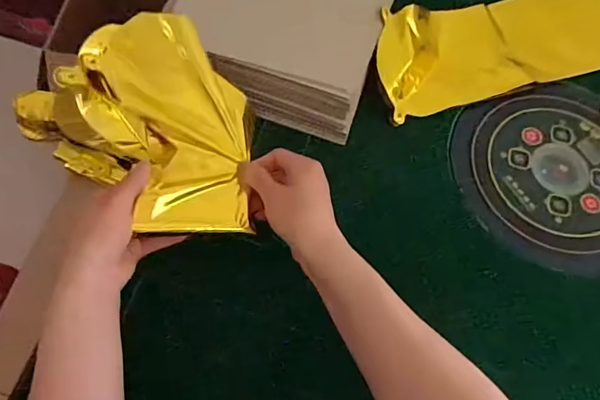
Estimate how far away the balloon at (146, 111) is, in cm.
40.5
